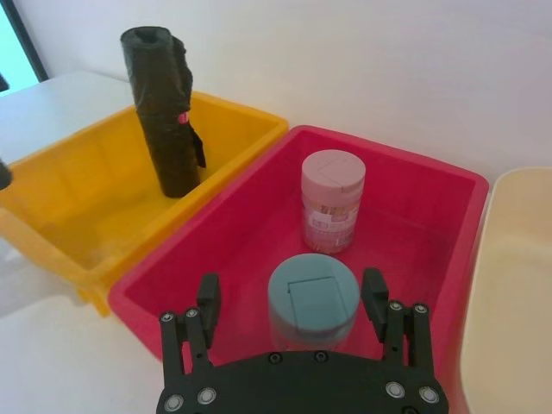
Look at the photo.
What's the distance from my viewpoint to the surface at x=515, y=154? 32.0 centimeters
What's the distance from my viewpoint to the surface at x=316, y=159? 27.0 centimeters
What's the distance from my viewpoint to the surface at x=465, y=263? 20.7 centimeters
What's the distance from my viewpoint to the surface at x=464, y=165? 35.5 centimeters
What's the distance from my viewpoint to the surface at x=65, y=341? 25.4 centimeters
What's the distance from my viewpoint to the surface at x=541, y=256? 29.4 centimeters
